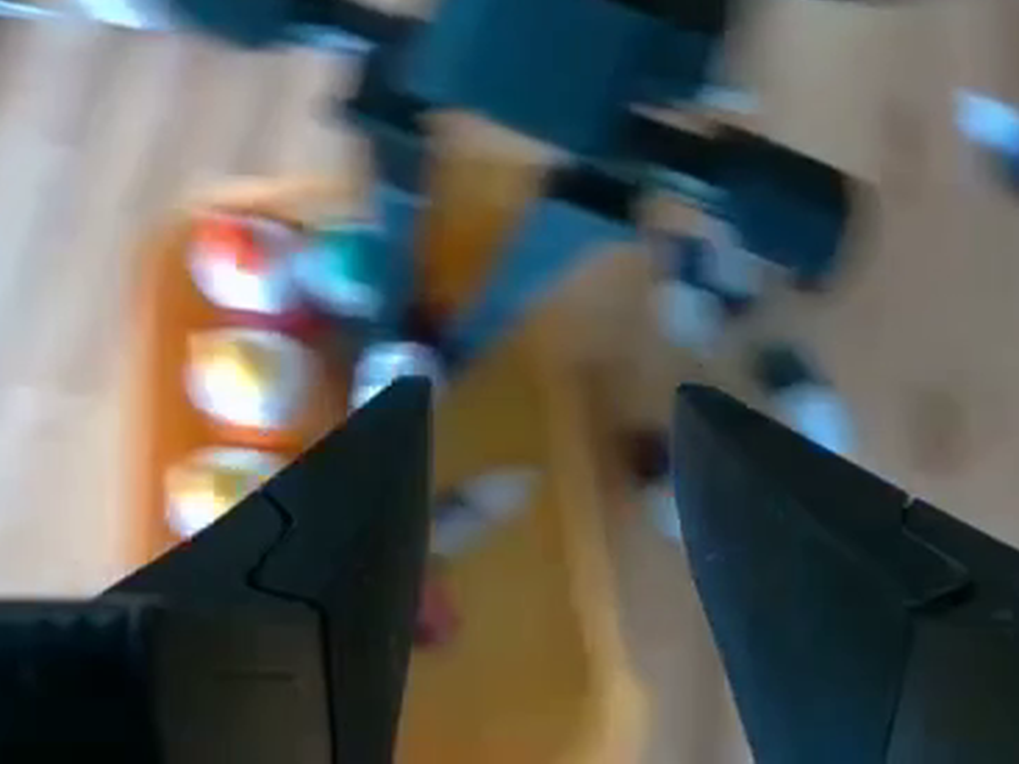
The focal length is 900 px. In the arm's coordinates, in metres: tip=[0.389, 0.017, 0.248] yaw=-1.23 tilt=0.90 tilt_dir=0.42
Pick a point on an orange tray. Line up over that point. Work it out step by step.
Orange tray: pixel (520, 693)
Spot straight below the gripper: (587, 677)
Error right in the image ~ -0.023 m
Error up in the image ~ -0.005 m
Image right, in the arm's axes = (cos(yaw), sin(yaw)) = (cos(-1.23), sin(-1.23)) = (0.334, -0.942)
Image up, in the arm's axes = (-sin(yaw), cos(yaw)) = (0.942, 0.334)
Move = error right * image right + error up * image up = -0.023 * (0.334, -0.942) + (-0.005) * (0.942, 0.334) = (-0.012, 0.020) m
New position = tip + move = (0.389, 0.017) + (-0.012, 0.020) = (0.377, 0.037) m
Distance to move = sqrt((-0.012)**2 + 0.020**2) = 0.023 m
Lined up to begin with (within 0.02 m)? 0.023 >= 0.02, so no
